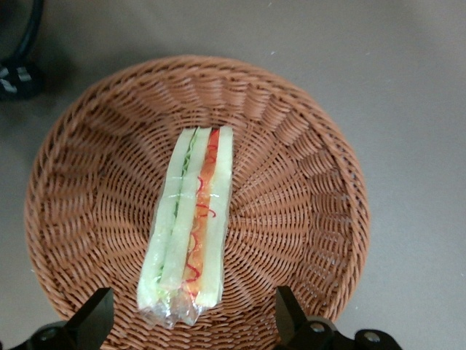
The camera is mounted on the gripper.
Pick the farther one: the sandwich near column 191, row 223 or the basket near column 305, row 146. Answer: The basket
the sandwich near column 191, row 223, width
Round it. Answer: Around 6 cm
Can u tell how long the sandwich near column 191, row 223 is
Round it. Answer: Around 16 cm
